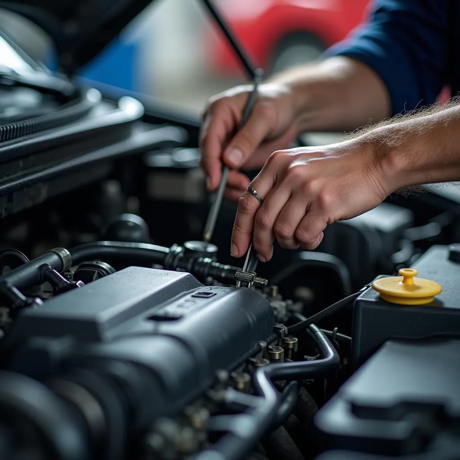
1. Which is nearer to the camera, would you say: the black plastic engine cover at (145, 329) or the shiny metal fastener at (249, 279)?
The black plastic engine cover is nearer the lens.
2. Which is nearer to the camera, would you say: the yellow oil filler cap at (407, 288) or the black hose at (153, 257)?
The yellow oil filler cap is nearer the lens.
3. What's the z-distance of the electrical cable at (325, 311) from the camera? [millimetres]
I'd estimate 910 millimetres.
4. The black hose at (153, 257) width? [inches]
Roughly 0.8 inches.
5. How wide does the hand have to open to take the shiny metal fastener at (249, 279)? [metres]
That'd be about 0.015 metres.
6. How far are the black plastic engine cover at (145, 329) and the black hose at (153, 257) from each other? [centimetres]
Looks like 24.0 centimetres.
